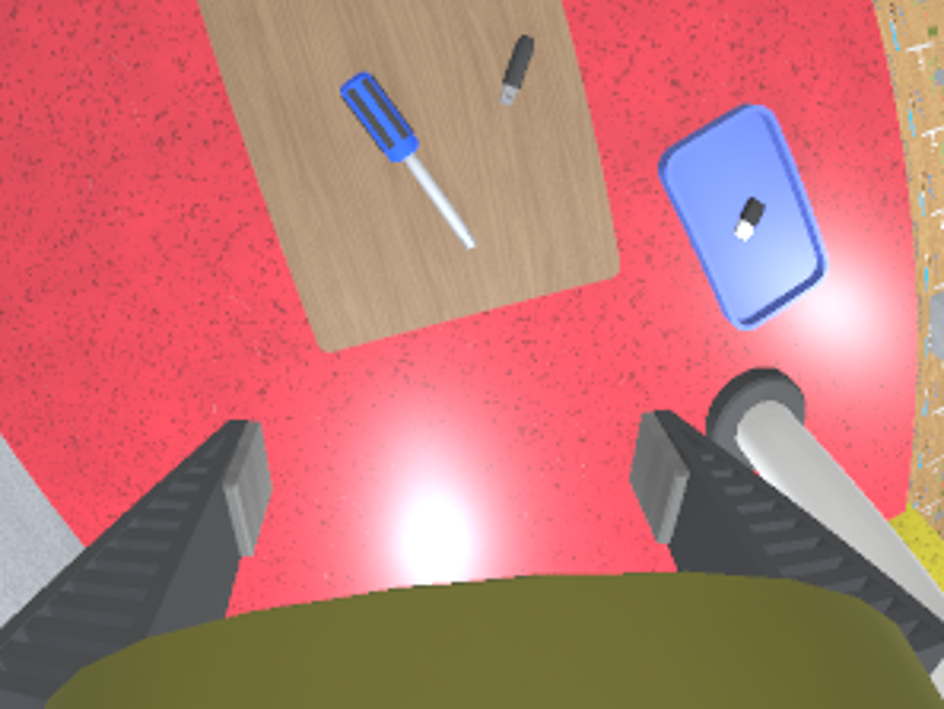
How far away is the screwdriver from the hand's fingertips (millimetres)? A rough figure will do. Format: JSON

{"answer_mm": 292}

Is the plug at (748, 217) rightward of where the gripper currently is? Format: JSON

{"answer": true}

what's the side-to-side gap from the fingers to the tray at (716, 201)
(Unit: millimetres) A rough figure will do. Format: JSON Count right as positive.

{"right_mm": 204}

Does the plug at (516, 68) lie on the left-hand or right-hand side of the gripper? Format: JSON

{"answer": "right"}

